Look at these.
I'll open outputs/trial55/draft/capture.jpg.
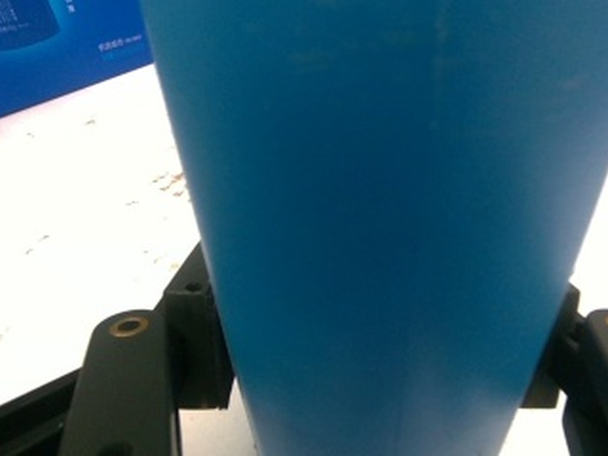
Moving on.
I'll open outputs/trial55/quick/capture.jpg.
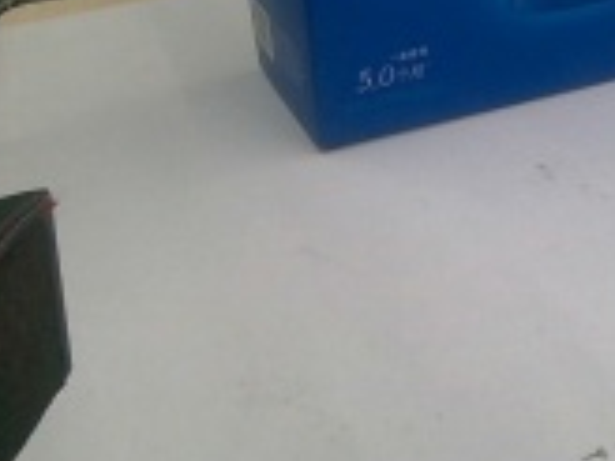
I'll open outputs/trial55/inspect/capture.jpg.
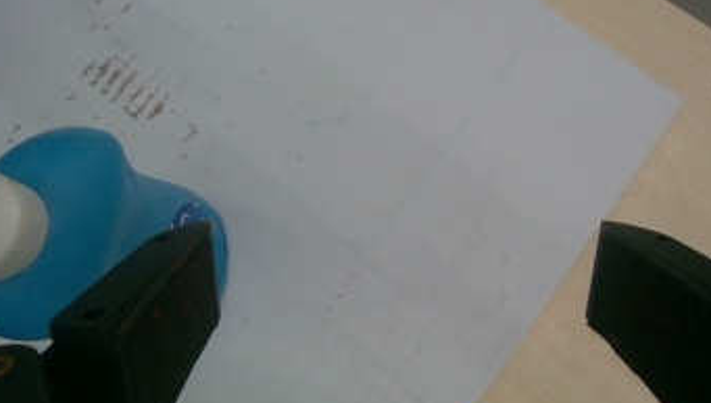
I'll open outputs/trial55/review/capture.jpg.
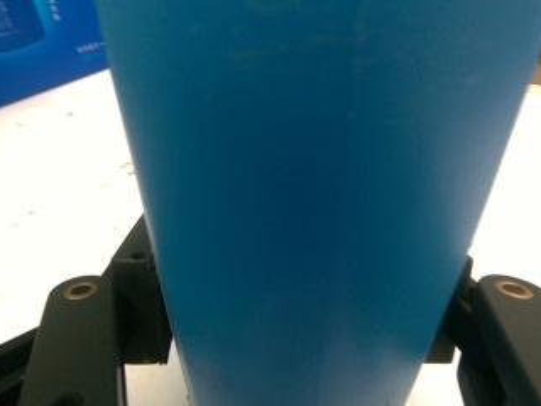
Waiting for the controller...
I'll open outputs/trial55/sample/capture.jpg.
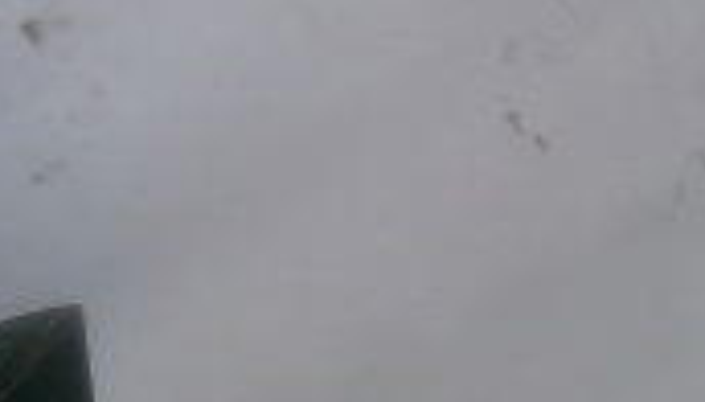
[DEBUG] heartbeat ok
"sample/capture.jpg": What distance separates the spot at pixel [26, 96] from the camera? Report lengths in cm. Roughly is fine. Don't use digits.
Thirty-one centimetres
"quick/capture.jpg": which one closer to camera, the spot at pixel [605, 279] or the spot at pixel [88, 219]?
The spot at pixel [605, 279]
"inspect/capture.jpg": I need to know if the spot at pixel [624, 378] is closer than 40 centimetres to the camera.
Yes
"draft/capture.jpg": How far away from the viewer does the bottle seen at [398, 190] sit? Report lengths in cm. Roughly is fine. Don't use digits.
Four centimetres
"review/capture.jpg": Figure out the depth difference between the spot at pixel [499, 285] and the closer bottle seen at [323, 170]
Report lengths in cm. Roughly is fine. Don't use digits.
Three centimetres
